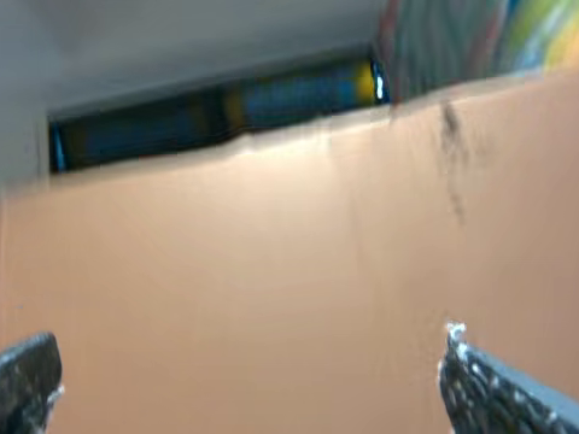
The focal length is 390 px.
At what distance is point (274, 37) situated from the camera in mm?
2483

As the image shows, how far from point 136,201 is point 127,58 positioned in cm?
194.9

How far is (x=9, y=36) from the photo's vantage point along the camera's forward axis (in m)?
1.99

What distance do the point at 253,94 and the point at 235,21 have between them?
0.55 meters

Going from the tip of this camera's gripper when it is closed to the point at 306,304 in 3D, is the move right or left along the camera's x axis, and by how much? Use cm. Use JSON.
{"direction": "right", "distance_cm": 3.8}

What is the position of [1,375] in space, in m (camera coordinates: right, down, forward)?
(-0.054, 0.030, 0.069)

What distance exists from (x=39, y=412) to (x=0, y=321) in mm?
778

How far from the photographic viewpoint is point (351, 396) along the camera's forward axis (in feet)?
2.09

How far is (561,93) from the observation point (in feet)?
2.61

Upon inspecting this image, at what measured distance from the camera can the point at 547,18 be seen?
1355mm

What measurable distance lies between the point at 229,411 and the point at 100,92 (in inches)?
95.94

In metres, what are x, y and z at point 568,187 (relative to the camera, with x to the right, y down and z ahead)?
(0.496, -0.053, 0.739)

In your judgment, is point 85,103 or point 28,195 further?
point 85,103

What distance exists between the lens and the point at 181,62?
244.1 centimetres

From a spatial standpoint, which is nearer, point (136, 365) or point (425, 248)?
point (136, 365)

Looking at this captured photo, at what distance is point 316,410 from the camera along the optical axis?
629 mm

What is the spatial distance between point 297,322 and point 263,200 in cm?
22.9

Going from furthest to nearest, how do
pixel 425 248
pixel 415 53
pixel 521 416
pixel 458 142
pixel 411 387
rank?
pixel 415 53 → pixel 458 142 → pixel 425 248 → pixel 411 387 → pixel 521 416

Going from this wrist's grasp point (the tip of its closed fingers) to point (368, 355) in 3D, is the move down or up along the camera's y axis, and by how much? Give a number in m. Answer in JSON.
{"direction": "down", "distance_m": 0.193}

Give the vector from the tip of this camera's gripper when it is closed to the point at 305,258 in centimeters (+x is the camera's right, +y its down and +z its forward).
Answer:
(3.7, 4.0, 60.9)

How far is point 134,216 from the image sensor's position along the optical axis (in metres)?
0.73

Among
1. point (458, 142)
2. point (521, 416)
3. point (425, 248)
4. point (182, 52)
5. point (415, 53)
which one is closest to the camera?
point (521, 416)

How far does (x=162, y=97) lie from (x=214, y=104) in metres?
0.36

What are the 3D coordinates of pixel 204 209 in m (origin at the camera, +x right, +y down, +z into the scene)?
(-0.162, -0.015, 0.736)

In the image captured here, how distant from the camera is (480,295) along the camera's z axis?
2.248 ft

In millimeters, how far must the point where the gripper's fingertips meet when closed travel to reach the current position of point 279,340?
594

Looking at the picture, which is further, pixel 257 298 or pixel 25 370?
pixel 257 298
